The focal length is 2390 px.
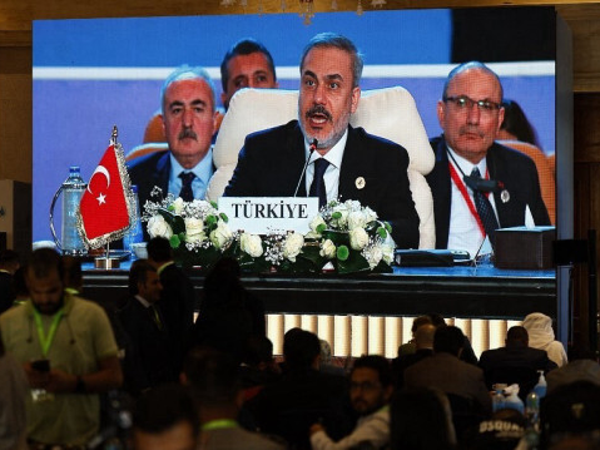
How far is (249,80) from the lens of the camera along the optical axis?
2081 cm

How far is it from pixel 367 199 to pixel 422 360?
8.22 meters

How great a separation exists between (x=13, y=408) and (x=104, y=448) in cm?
182

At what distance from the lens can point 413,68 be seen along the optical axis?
20223mm

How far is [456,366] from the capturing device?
11671mm

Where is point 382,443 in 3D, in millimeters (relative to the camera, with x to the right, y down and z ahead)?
(299, 788, 8622)

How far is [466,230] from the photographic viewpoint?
781 inches

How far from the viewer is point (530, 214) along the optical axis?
19.6m

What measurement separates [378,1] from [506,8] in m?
1.22

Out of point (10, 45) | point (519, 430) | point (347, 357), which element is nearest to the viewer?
point (519, 430)

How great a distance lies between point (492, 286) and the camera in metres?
18.9

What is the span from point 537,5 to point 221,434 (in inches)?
530

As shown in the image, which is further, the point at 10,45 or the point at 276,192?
the point at 10,45

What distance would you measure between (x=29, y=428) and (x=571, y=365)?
13.4ft

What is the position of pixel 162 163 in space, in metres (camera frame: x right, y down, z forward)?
(-1.21, -0.54, 20.91)

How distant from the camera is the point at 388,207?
20.1m

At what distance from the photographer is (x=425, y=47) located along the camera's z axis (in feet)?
66.2

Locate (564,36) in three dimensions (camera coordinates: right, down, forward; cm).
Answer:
(230, -164, 2079)

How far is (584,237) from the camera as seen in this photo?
23699 millimetres

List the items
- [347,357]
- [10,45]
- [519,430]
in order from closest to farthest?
[519,430] → [347,357] → [10,45]

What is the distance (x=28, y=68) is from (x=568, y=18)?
221 inches

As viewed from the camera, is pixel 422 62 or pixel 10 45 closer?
pixel 422 62
